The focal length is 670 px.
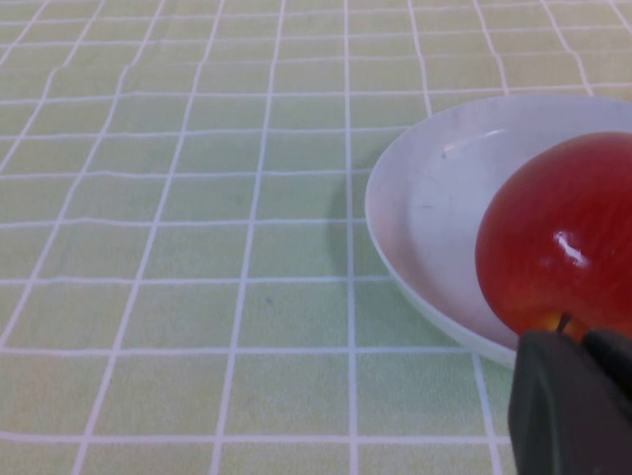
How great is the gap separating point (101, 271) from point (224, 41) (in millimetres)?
232

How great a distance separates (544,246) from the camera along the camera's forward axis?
22.3cm

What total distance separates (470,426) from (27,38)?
431 mm

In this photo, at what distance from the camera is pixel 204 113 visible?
41.2 centimetres

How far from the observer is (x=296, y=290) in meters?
0.299

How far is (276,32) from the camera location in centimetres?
49.0

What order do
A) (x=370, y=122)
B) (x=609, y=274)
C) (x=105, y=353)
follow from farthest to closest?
(x=370, y=122)
(x=105, y=353)
(x=609, y=274)

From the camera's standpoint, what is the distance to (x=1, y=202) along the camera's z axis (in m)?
0.356

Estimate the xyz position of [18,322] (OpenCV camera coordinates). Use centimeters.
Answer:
(-12.9, 3.7, 29.2)

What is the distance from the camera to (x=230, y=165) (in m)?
0.371

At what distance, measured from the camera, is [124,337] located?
11.14 inches

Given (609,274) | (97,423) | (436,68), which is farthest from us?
(436,68)

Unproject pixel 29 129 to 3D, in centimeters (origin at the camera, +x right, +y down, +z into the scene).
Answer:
(-17.3, -6.5, 40.8)

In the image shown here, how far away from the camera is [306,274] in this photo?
30.6 centimetres

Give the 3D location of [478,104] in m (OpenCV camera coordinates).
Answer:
(0.088, -0.072, 0.366)

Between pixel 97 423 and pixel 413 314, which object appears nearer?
pixel 97 423

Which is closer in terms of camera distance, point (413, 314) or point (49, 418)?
point (49, 418)

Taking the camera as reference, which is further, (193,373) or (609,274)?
(193,373)

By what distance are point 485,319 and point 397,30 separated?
27.5cm

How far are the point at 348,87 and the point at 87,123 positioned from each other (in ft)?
0.533

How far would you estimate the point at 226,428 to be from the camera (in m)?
0.249

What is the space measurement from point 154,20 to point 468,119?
27.4 cm

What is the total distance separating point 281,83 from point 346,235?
15.3 centimetres
